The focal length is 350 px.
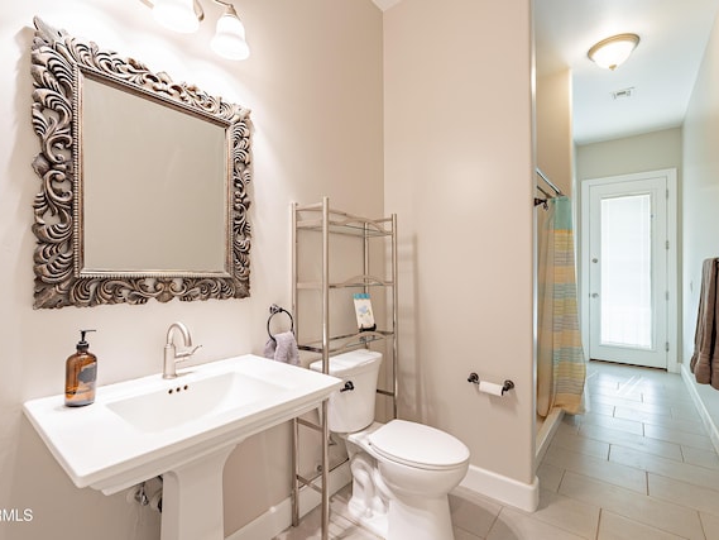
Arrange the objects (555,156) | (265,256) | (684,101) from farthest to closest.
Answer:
1. (684,101)
2. (555,156)
3. (265,256)

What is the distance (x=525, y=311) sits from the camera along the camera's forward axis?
1832 millimetres

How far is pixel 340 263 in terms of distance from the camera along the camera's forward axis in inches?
79.8

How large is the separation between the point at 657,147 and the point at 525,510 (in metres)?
4.69

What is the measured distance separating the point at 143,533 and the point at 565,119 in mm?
3728

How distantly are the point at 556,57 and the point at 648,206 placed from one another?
2705 mm

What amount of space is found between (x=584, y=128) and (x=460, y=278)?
143 inches

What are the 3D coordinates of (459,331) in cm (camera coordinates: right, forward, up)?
(58, 205, -36)

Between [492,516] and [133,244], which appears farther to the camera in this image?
[492,516]

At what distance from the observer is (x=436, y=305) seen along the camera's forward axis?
2.14 meters

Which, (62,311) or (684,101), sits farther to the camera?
(684,101)

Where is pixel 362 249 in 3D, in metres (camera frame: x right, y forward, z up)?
(0.01, 2.20, 0.13)

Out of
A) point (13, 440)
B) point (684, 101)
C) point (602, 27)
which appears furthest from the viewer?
point (684, 101)

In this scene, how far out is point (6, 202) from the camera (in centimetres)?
92

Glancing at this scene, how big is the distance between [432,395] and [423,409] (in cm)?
11

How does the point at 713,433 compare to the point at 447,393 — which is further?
the point at 713,433

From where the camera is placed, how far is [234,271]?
1.46 metres

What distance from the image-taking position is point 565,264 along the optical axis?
2756 millimetres

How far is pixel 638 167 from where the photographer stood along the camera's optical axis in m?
4.52

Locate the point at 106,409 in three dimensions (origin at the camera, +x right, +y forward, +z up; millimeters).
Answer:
(-687, 923, -378)

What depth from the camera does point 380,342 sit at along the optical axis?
2.31 metres

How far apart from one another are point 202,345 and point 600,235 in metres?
5.07

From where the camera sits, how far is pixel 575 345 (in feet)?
9.06
